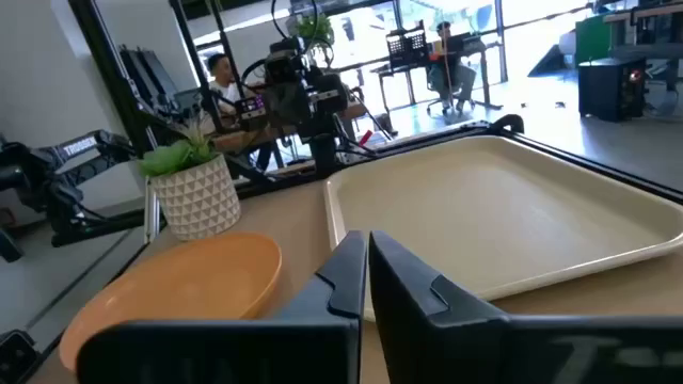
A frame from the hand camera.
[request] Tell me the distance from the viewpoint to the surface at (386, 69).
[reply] 486.6 cm
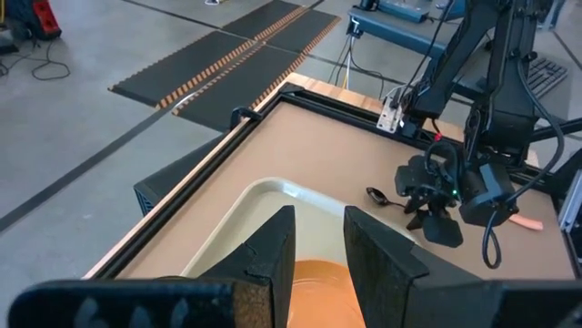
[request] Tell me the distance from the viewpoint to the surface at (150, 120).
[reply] 238.7 cm
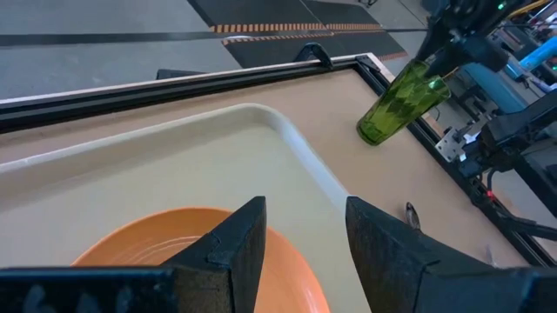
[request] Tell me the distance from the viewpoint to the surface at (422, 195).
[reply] 55.8 cm
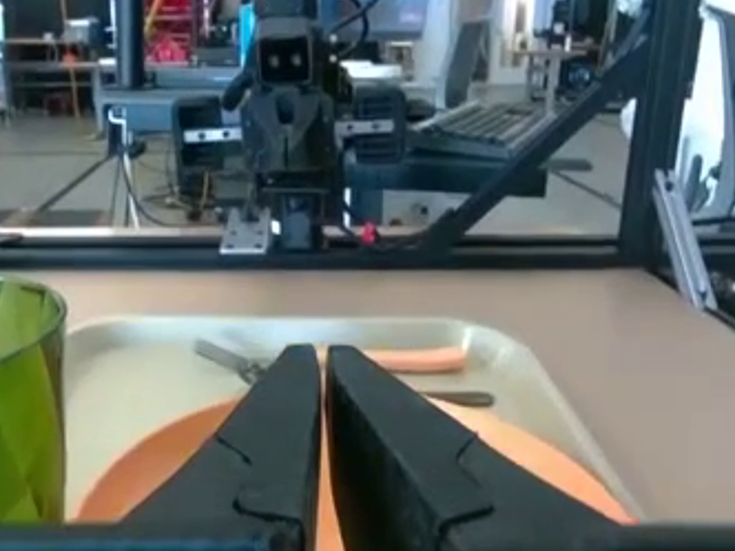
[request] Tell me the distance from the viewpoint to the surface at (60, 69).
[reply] 544.9 cm
